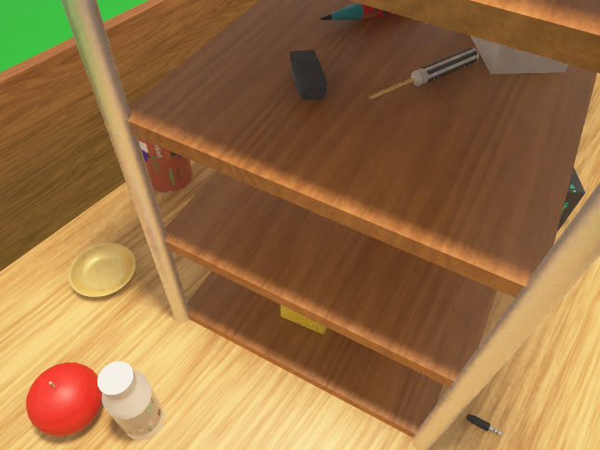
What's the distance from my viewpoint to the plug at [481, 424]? 516 mm
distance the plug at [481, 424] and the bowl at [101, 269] 483 mm
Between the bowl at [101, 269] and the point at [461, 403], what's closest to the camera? The point at [461, 403]
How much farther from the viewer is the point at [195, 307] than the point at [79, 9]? 302 mm
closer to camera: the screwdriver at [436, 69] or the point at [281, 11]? The screwdriver at [436, 69]
